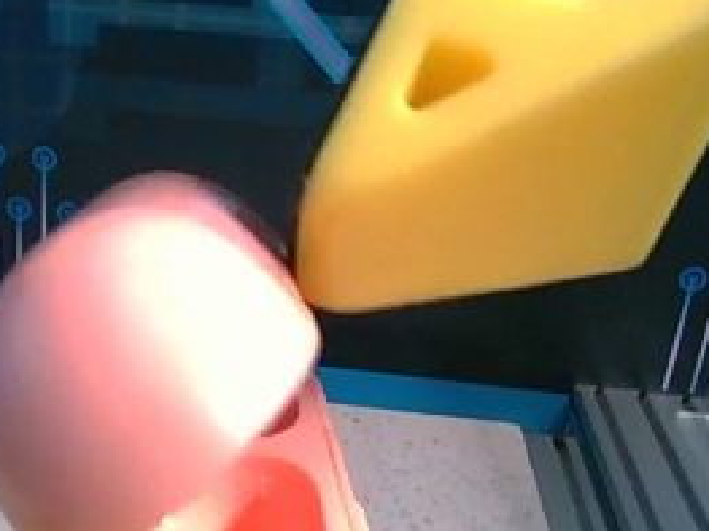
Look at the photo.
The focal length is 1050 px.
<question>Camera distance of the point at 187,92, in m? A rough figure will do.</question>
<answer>Approximately 0.69 metres.</answer>
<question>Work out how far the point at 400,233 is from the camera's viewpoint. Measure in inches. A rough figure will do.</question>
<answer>Approximately 3 inches.</answer>
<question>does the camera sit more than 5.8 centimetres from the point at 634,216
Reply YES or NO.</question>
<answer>YES.</answer>
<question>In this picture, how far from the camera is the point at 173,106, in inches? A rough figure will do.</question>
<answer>Approximately 27 inches.</answer>
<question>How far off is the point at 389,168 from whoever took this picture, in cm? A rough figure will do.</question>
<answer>Approximately 7 centimetres.</answer>
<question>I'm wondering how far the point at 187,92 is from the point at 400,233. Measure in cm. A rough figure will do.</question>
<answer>Approximately 63 centimetres.</answer>
